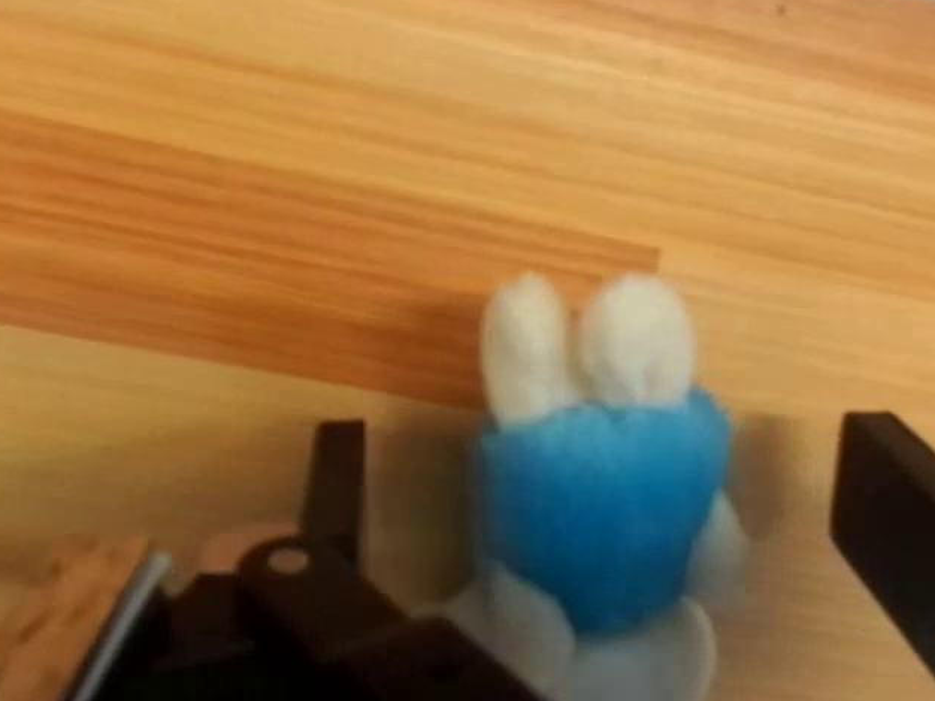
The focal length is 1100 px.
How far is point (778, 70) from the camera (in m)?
0.189
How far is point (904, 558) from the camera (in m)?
0.142
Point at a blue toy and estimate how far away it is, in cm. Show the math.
Location: (610, 546)
Edge pixels: (476, 477), (733, 508)
Span in pixels = √((733 - 476)² + (508 - 477)²) = 259 px
Real span ≈ 4.4 cm
Depth = focal length · real span / span in pixels = 1100 · 4.4 / 259 = 18.7 cm
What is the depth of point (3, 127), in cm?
17.9
